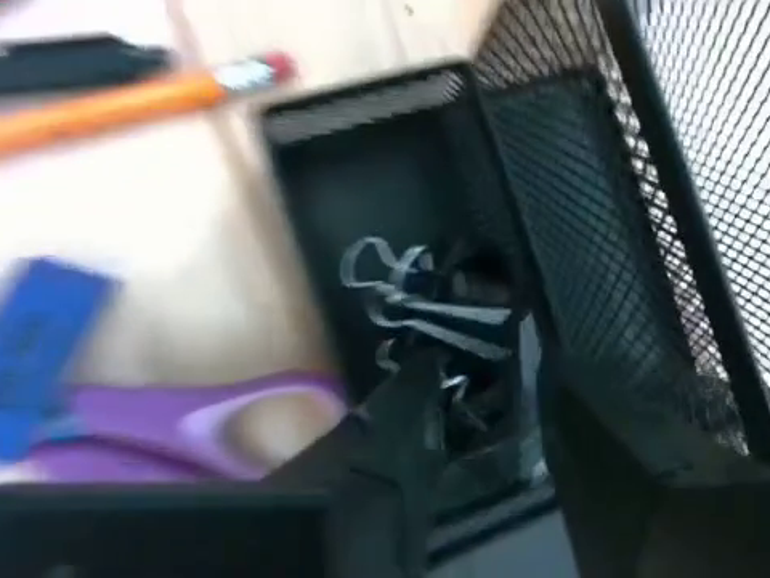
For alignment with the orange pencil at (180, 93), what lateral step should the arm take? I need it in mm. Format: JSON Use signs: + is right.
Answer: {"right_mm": -87}
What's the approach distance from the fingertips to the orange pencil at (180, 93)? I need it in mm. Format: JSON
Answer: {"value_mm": 62}
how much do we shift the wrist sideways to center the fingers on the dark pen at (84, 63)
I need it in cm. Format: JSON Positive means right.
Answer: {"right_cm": -11.1}
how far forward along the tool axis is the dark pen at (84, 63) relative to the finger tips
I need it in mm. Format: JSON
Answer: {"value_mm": 58}
